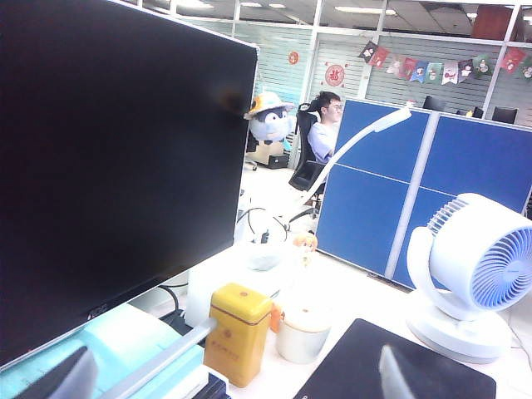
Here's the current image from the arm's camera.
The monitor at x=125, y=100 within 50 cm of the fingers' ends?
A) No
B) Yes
B)
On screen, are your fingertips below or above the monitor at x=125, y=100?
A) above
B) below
B)
